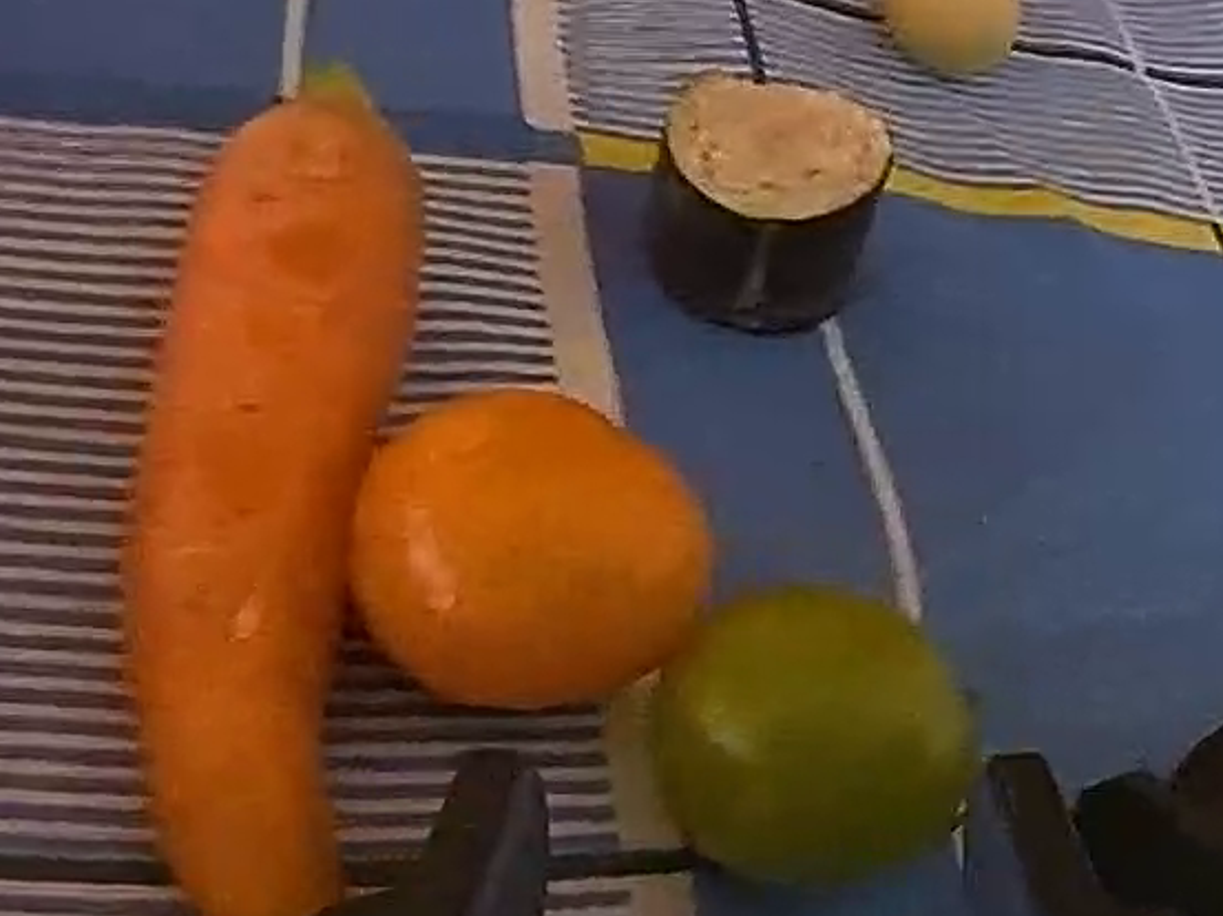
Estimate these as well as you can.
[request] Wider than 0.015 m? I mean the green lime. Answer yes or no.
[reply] Yes
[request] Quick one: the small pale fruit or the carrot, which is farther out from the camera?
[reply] small pale fruit
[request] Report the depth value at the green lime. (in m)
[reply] 0.134
